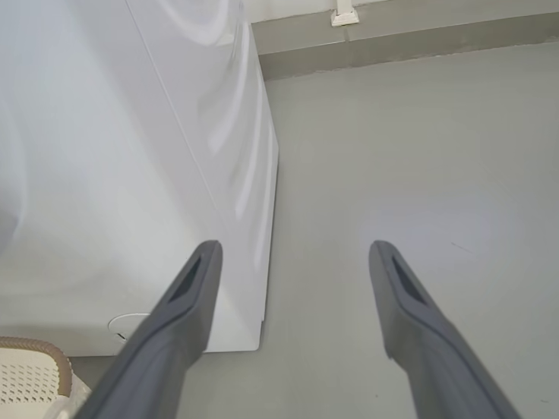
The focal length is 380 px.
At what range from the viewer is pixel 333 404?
41.2 cm

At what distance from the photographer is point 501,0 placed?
91.8cm

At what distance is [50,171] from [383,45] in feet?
2.794

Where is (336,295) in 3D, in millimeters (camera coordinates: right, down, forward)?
(78, 117, 505)

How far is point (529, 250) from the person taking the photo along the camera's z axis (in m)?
0.493

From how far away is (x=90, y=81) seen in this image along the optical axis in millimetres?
203

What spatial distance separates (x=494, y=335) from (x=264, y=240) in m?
0.306

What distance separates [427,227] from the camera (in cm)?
55.6

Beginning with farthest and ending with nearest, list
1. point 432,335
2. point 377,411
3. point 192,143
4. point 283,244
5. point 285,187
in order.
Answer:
point 285,187 → point 283,244 → point 377,411 → point 192,143 → point 432,335

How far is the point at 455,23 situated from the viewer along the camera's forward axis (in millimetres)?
871

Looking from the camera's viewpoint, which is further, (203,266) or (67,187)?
(67,187)

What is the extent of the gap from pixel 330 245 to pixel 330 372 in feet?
0.618

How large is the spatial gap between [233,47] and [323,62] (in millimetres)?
541

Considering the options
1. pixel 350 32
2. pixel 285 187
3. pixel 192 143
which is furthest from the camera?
pixel 350 32

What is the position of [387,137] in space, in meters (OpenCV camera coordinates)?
(0.215, -0.141, 0.726)

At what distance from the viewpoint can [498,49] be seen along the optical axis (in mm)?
889

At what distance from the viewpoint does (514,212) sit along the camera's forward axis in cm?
54.1

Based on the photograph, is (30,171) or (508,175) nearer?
(30,171)

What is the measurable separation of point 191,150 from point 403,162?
0.475 m

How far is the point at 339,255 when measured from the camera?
55.2 cm

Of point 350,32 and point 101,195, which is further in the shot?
point 350,32

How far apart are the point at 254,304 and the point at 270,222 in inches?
6.48

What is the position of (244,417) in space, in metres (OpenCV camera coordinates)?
(-0.039, 0.232, 0.421)
